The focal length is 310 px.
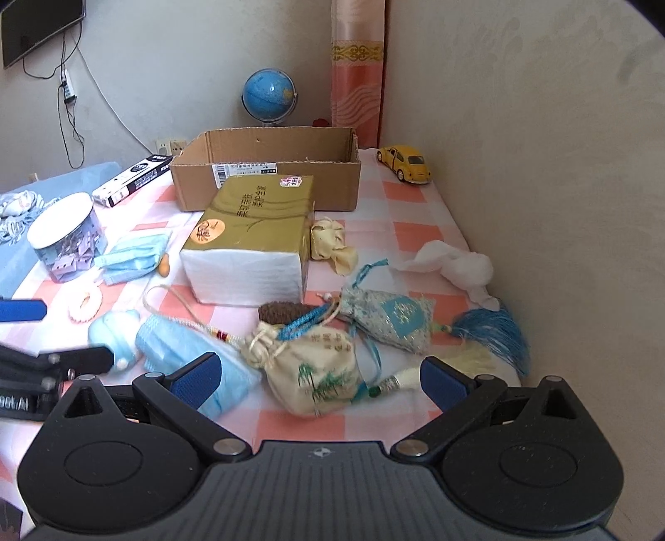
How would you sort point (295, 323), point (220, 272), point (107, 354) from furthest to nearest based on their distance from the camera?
point (220, 272) → point (295, 323) → point (107, 354)

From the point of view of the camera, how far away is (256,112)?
40.16 inches

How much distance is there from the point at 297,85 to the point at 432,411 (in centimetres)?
130.7

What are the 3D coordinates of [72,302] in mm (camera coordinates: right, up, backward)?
(-258, -18, -243)

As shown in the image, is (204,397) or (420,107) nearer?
(204,397)

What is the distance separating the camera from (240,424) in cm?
18.1

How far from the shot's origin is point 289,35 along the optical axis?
0.937m

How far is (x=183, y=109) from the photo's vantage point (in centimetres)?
113.9

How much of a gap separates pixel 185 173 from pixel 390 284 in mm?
262

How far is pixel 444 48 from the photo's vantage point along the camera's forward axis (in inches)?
12.98

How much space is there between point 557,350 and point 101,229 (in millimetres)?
482

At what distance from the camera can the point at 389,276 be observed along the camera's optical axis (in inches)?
11.07

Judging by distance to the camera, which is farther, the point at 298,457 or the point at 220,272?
the point at 220,272

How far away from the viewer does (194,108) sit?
45.05 inches

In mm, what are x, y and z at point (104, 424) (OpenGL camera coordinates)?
(-49, -32, -52)

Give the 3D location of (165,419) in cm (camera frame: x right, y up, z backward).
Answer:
(-3.8, -3.2, -6.3)

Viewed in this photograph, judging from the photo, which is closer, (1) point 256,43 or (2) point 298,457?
(2) point 298,457

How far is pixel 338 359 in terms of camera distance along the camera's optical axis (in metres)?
0.183

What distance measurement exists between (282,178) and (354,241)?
98 millimetres

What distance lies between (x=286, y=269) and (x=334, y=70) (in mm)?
803

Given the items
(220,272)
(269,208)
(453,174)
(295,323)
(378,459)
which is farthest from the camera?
(453,174)

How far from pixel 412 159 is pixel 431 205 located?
0.089 m

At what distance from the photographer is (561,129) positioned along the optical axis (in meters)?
0.153
